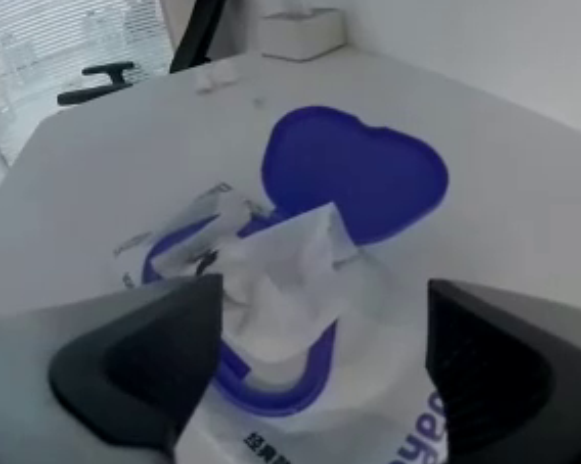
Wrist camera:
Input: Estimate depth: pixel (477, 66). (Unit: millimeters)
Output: About 292 millimeters.
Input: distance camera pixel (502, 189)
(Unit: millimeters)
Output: About 214 millimeters.
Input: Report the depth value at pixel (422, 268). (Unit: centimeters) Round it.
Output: About 19 centimeters.
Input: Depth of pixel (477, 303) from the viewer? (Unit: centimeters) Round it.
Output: About 7 centimeters.
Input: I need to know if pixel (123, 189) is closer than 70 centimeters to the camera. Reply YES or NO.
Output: YES.
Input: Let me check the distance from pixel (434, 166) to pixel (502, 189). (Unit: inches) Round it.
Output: About 5 inches.
